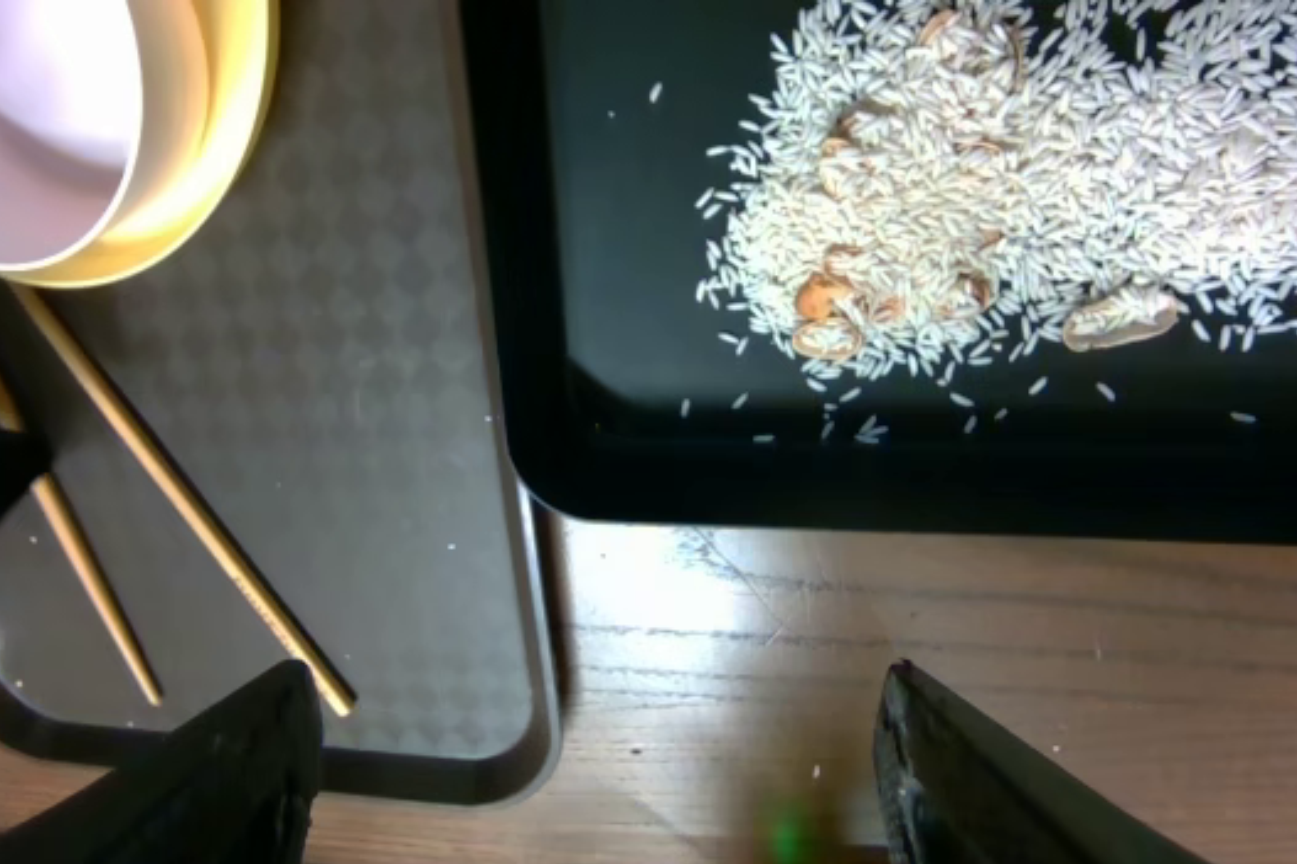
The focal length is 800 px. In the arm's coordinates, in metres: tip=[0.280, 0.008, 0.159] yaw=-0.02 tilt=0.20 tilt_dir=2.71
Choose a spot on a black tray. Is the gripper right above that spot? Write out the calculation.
Black tray: at (1133, 468)
Going straight down, the gripper lands at: (692, 371)
Offset right in the image ≈ 0.128 m
Offset up in the image ≈ -0.019 m
Image right, in the arm's axes = (cos(yaw), sin(yaw)) = (cos(-0.02), sin(-0.02)) = (1.000, -0.020)
Image up, in the arm's axes = (-sin(yaw), cos(yaw)) = (0.020, 1.000)
Move = offset right × image right + offset up × image up = 0.128 × (1.000, -0.020) + (-0.019) × (0.020, 1.000) = (0.128, -0.022) m
Target = tip + move = (0.280, 0.008) + (0.128, -0.022) = (0.408, -0.014) m
Distance to move = √(0.128² + (-0.022)²) = 0.130 m
Lined up (within 0.02 m)? 0.130 ≥ 0.02, so no
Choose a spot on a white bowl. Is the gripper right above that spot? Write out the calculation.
White bowl: at (8, 112)
Going straight down, the gripper lands at: (692, 371)
Offset right in the image ≈ -0.231 m
Offset up in the image ≈ 0.077 m
Image right, in the arm's axes = (cos(yaw), sin(yaw)) = (cos(-0.02), sin(-0.02)) = (1.000, -0.020)
Image up, in the arm's axes = (-sin(yaw), cos(yaw)) = (0.020, 1.000)
Move = offset right × image right + offset up × image up = -0.231 × (1.000, -0.020) + 0.077 × (0.020, 1.000) = (-0.229, 0.082) m
Target = tip + move = (0.280, 0.008) + (-0.229, 0.082) = (0.051, 0.090) m
Distance to move = √((-0.229)² + 0.082²) = 0.243 m
Lined up (within 0.02 m)? 0.243 ≥ 0.02, so no
